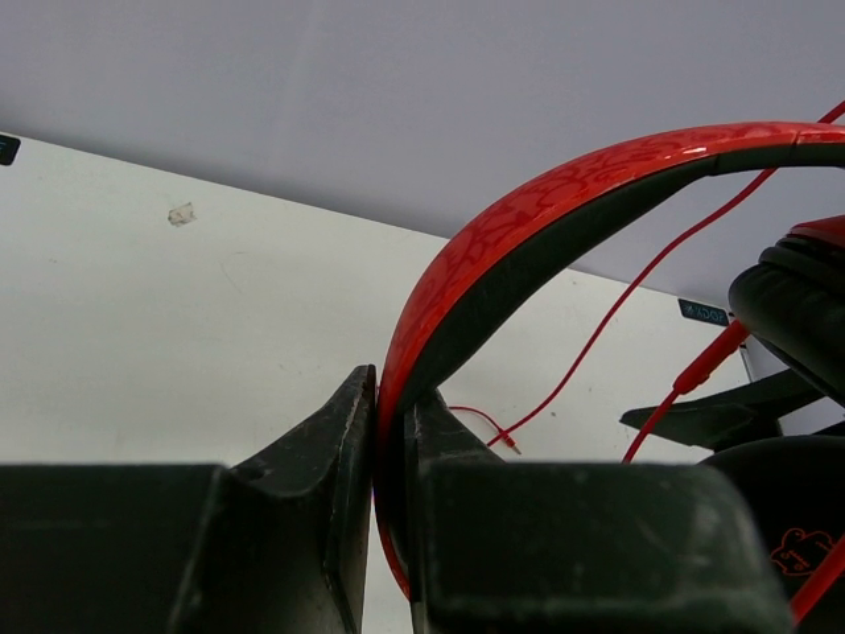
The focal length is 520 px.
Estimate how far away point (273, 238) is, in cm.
56.6
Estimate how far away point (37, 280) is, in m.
0.453
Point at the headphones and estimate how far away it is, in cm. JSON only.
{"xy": [564, 211], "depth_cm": 9.8}
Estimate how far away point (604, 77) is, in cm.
45.8
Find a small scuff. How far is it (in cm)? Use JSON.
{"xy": [180, 217], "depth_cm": 53.2}
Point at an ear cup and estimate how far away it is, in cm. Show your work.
Position in the image: (784, 307)
Edges: (779, 355), (831, 292)
Span in the image = √((831 − 779)² + (355 − 292)²) = 82 px
Real span ≈ 1.9 cm
Distance from the camera = focal length × real span ÷ span in the image = 520 × 1.9 ÷ 82 = 12.0 cm
